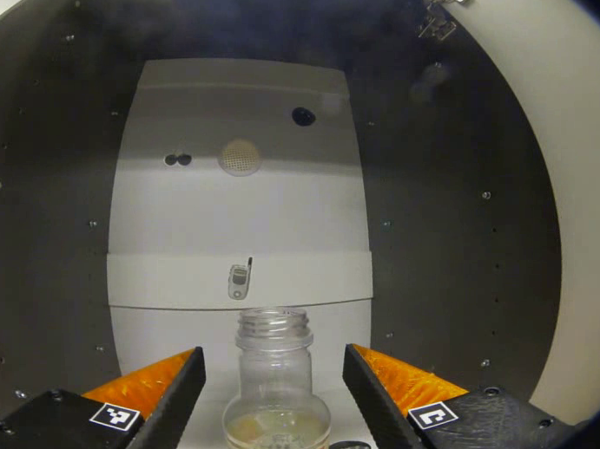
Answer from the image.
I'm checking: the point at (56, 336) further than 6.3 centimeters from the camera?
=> yep
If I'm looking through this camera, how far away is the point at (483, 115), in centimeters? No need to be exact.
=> roughly 18 centimeters
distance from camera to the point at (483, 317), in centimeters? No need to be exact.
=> roughly 18 centimeters
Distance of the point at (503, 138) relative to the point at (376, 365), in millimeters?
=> roughly 198 millimeters
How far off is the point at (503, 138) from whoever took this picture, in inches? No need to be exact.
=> roughly 6 inches
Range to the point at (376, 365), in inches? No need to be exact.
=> roughly 5 inches
